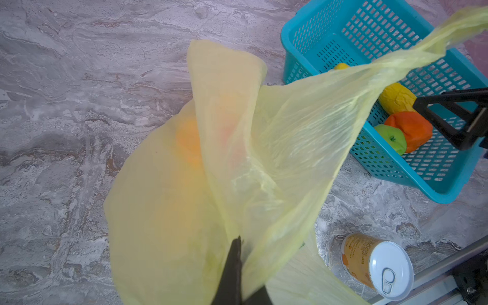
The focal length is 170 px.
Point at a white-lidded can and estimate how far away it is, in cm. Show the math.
Location: (377, 262)
Opposite edges: (365, 284), (392, 242)
Span in pixels = √((392 − 365)² + (284 − 242)²) = 50 px
Real span ≈ 7.4 cm
Depth = focal length × real span ÷ span in pixels = 170 × 7.4 ÷ 50 = 25.2 cm
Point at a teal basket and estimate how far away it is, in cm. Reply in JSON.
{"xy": [349, 32], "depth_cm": 39.8}
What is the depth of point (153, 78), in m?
0.334
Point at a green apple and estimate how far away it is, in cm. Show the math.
Location: (390, 132)
Opposite edges: (381, 124), (406, 148)
Span in pixels = √((406 − 381)² + (148 − 124)²) = 35 px
Real span ≈ 5.8 cm
Depth = focal length × real span ÷ span in pixels = 170 × 5.8 ÷ 35 = 28.2 cm
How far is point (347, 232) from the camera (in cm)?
32.4
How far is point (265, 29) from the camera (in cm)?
39.6
